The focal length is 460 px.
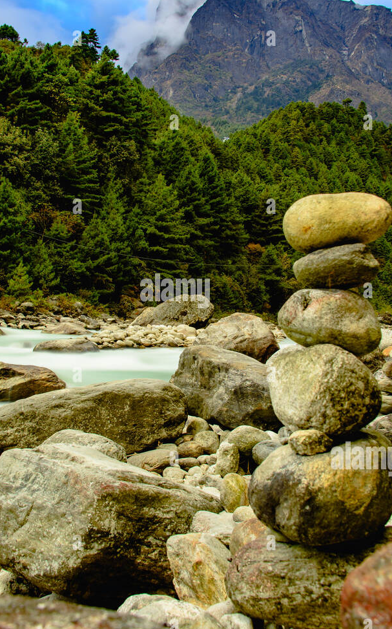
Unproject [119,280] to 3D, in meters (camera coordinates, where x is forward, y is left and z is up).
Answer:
(37.04, 6.21, 2.76)

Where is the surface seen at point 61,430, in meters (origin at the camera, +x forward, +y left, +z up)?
(7.17, 2.13, -1.83)

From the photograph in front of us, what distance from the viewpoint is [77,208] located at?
37965 mm

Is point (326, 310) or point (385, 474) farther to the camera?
point (326, 310)

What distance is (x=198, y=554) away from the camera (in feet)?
14.5

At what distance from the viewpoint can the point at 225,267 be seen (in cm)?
4839

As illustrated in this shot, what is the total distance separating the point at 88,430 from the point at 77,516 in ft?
12.0

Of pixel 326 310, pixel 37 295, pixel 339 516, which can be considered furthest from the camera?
pixel 37 295

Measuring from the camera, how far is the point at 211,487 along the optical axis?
728 cm

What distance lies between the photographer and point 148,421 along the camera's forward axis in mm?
9092

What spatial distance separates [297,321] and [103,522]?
110 inches

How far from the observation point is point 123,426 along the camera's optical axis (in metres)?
8.76

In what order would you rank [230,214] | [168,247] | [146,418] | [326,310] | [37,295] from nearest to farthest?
1. [326,310]
2. [146,418]
3. [37,295]
4. [168,247]
5. [230,214]

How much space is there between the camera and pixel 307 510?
12.3ft

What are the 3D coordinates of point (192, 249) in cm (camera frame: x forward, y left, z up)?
(4538, 42, 638)

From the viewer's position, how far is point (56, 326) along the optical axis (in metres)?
26.3

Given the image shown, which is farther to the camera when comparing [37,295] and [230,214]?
[230,214]

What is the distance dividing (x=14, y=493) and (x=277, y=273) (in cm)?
4716

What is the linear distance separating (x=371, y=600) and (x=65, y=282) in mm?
34266

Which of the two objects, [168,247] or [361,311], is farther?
[168,247]

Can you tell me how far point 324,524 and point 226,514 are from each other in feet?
6.94

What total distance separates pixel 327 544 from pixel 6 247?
30.9 m

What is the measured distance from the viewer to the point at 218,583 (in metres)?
4.30
